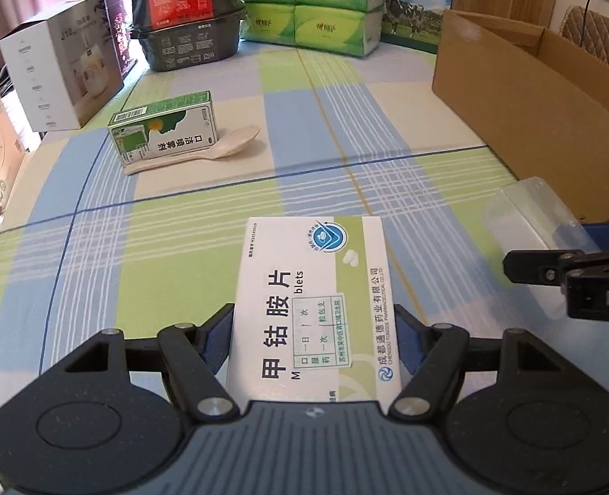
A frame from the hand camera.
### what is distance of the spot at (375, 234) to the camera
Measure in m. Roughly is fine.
It's about 0.16m away.

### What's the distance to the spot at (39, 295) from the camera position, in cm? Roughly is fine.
23cm, roughly.

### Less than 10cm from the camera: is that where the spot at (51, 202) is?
no

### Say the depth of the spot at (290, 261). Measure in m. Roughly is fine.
The camera is 0.15m from the spot at (290, 261).

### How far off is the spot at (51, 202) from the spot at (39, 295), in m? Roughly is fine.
It comes to 0.13m.

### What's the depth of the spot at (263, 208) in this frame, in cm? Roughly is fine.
Depth: 29cm.

